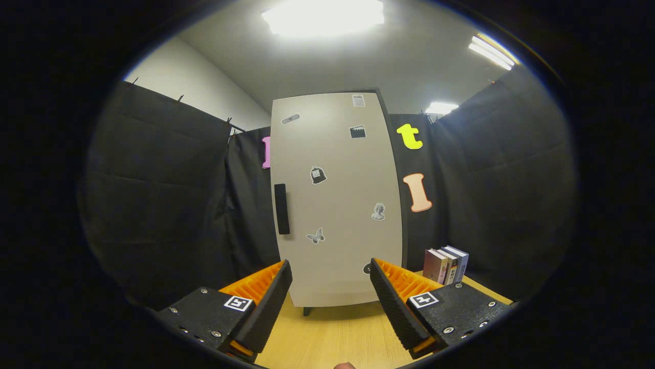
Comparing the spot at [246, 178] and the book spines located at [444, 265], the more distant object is the spot at [246, 178].
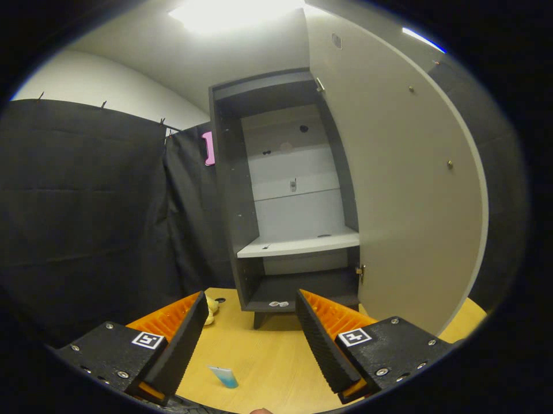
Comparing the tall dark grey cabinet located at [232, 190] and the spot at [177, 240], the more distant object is the spot at [177, 240].
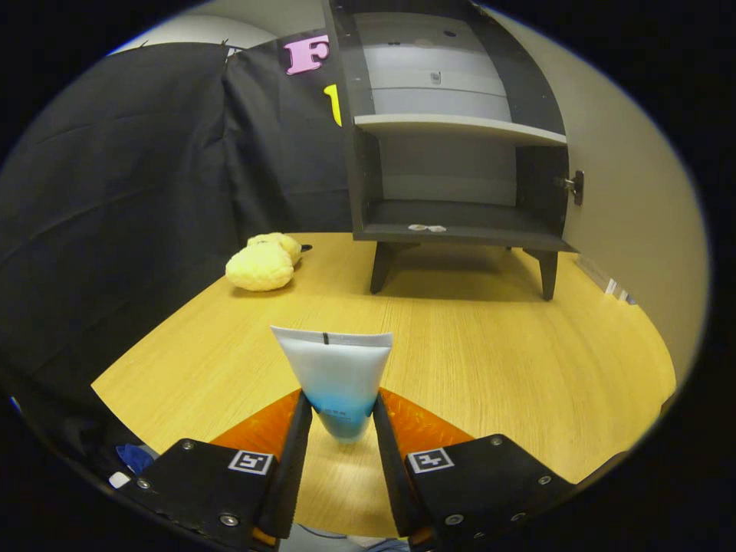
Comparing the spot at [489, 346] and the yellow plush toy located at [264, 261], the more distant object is the yellow plush toy located at [264, 261].
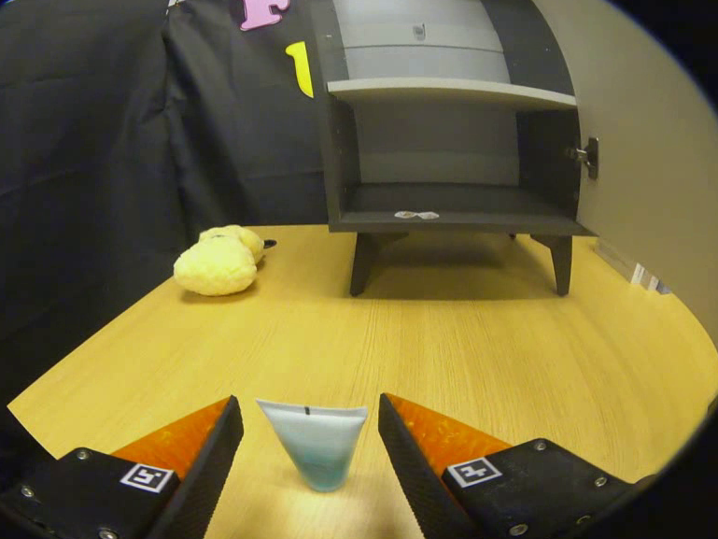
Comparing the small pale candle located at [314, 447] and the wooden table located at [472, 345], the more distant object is the wooden table.
